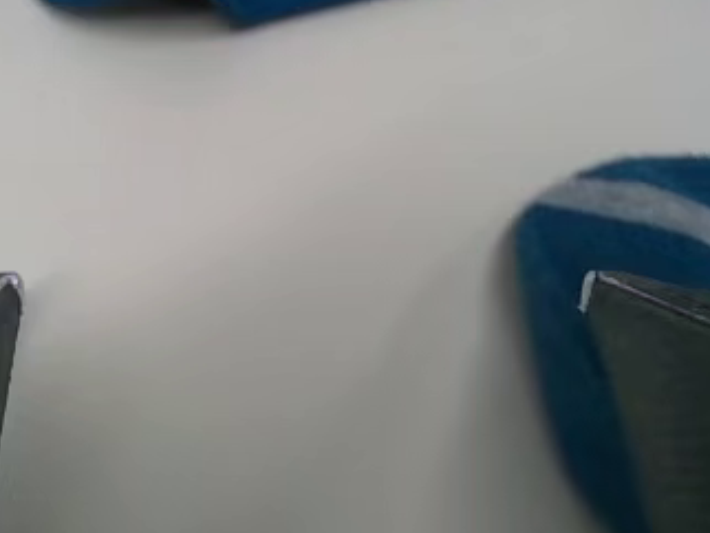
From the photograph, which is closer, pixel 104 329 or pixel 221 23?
pixel 104 329

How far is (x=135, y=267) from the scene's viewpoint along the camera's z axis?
0.117m

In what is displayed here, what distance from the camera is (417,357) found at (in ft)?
0.395

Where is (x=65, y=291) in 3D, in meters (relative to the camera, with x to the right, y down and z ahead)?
(-0.038, 0.003, 0.112)

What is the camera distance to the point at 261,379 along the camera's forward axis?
11.3cm

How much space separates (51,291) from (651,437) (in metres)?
0.072

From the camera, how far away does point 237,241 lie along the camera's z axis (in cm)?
12.4

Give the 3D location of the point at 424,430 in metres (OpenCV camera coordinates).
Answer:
(0.008, 0.021, 0.114)

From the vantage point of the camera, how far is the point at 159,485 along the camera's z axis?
0.330ft

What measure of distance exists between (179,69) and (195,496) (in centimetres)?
7.4

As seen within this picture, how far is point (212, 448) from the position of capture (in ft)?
0.345

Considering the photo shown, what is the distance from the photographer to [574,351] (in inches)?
4.76

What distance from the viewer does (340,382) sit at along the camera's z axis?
0.379ft

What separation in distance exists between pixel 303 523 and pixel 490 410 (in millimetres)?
30

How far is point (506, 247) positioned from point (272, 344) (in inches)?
1.58

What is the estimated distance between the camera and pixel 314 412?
0.368 ft

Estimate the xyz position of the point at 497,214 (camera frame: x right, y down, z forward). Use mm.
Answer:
(21, -8, 138)

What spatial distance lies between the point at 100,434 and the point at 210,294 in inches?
1.00

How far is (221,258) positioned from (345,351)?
0.021 meters
